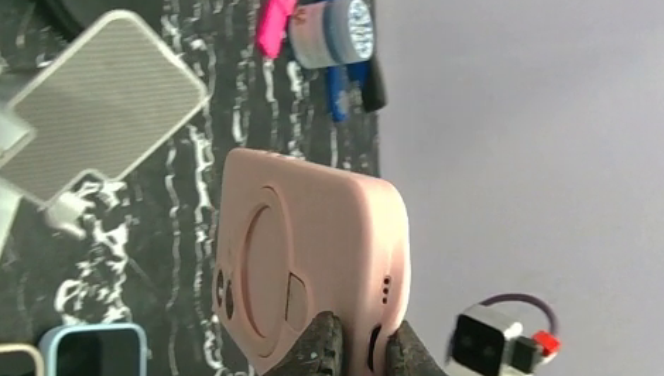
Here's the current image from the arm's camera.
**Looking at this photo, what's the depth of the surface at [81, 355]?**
14.3 inches.

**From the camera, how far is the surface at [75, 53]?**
10.4 inches.

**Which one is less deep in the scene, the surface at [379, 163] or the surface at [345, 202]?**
The surface at [345, 202].

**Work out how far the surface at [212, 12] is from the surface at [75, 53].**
11.2 inches.

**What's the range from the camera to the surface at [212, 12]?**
20.9 inches.

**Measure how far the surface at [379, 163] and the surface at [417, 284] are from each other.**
7.1 inches.

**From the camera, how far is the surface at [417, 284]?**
33.6 inches.

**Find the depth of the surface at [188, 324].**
18.5 inches.

